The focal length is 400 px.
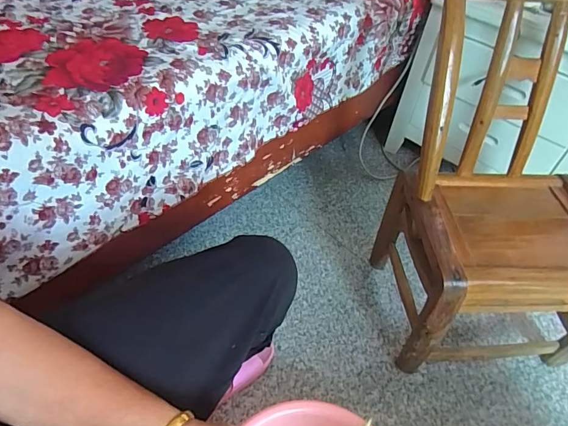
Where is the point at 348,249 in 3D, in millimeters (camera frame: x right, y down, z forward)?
(164, 88, 1027)

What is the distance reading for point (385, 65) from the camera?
103.1cm

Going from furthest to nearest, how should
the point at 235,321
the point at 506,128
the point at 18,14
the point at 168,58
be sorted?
the point at 506,128 → the point at 18,14 → the point at 168,58 → the point at 235,321

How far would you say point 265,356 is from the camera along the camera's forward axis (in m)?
0.80

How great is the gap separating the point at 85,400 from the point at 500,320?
0.88 metres

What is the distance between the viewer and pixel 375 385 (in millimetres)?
823

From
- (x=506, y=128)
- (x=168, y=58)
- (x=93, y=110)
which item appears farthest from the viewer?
(x=506, y=128)

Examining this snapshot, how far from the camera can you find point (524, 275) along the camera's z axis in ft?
2.09

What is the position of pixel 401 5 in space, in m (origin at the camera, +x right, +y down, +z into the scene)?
(0.275, -0.486, 0.889)

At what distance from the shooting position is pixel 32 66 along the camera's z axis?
22.73 inches

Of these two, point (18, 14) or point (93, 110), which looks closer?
point (93, 110)

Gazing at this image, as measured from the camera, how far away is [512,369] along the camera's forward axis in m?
0.86

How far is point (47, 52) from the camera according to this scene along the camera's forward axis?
61.2 cm

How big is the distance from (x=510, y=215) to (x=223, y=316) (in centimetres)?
59.0

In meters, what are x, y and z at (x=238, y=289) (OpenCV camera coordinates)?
(-0.051, 0.083, 0.454)

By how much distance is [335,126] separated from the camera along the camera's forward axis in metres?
1.01

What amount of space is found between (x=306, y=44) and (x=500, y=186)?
18.56 inches

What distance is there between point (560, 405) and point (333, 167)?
0.75 metres

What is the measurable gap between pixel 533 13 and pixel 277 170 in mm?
675

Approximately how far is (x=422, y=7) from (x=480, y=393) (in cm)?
87.3

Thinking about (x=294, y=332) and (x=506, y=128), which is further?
(x=506, y=128)

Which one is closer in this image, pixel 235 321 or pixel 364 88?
pixel 235 321

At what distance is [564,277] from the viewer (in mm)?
649
